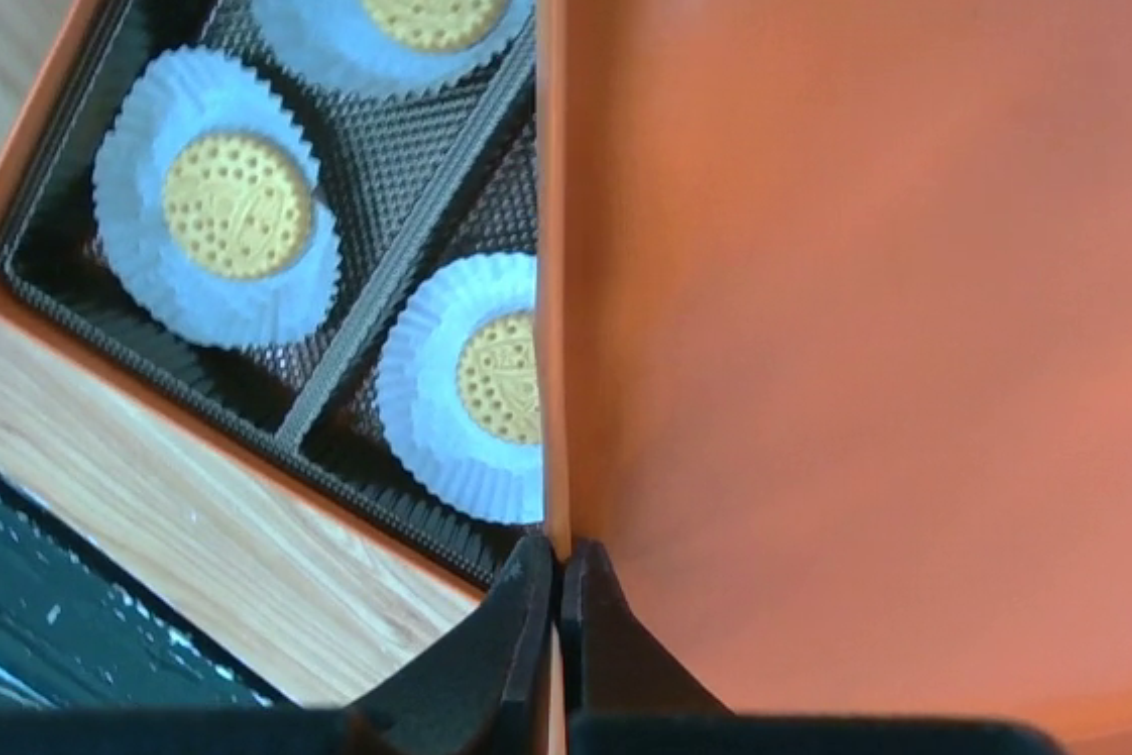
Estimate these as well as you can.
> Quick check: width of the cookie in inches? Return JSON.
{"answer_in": 1.9}
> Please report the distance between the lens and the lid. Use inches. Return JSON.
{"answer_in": 6.7}
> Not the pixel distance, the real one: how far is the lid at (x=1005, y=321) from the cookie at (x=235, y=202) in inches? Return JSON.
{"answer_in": 9.3}
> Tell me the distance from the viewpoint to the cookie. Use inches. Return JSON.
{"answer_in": 11.2}
